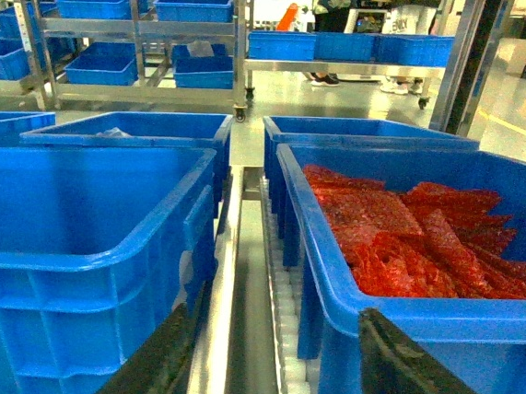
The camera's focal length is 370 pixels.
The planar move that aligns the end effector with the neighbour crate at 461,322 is 0.095m right and 0.055m down.
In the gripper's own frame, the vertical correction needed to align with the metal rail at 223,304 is 0.258m down.
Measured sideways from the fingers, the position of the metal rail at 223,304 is 0.034m left.
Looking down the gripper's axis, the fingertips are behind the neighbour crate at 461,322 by 0.053m.
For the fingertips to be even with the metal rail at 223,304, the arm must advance 0.292m.
